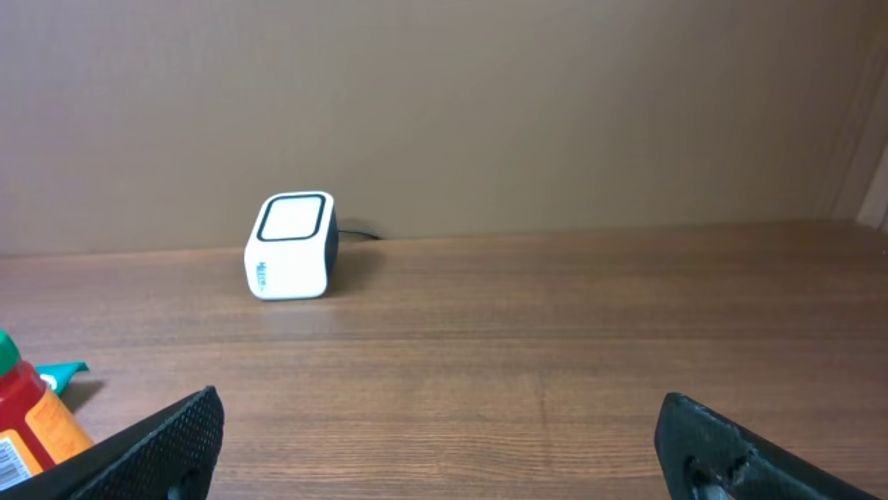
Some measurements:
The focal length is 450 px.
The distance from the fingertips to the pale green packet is 43 cm.
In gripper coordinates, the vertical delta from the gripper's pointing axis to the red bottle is 9 cm down.
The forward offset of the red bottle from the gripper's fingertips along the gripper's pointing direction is 7 cm.
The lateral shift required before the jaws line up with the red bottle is 18 cm left.
